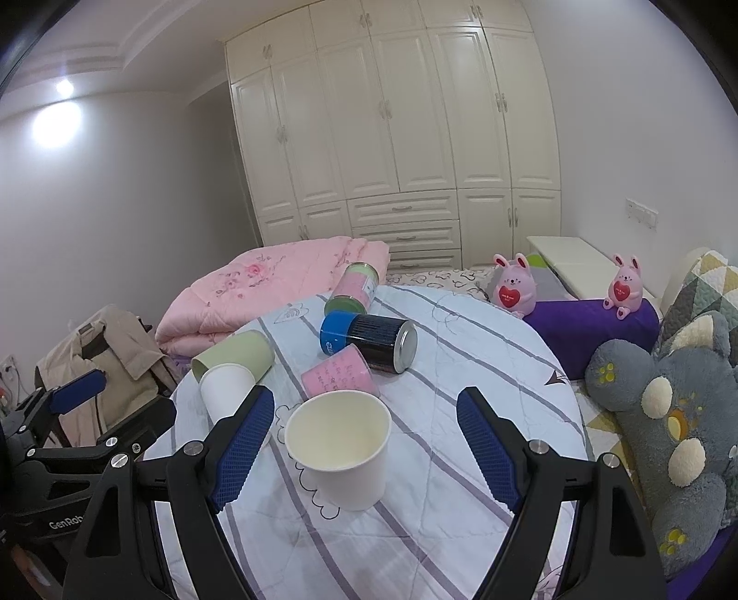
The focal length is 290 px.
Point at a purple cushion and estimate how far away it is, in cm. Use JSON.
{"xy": [572, 327], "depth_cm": 55.8}
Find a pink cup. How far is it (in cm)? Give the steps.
Pixel: (344, 369)
Edge pixels: (308, 396), (368, 368)
Size in pixels = √((368 - 308)² + (396 - 368)²) = 66 px
True size ≈ 6.6 cm
Distance = focal length · true size / size in pixels = 290 · 6.6 / 66 = 29.0 cm
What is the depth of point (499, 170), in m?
1.577
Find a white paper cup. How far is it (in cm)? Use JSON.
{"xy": [336, 434], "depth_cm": 20.1}
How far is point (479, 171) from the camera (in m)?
1.624
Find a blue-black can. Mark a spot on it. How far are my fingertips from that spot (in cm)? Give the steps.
Where the fingertips would meet: pixel (366, 394), depth ≈ 12.9 cm
Blue-black can: pixel (385, 342), depth ≈ 31.6 cm
Ahead = object depth - fingertip depth = 31.6 - 12.9 = 18.7 cm
Right of the fingertips ≈ 2.3 cm
Down from the fingertips ≈ -0.6 cm
Straight-line distance = √(ahead² + right² + down²) = √(18.7² + 2.3² + (-0.6)²) = 18.9 cm
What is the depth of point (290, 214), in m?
2.103
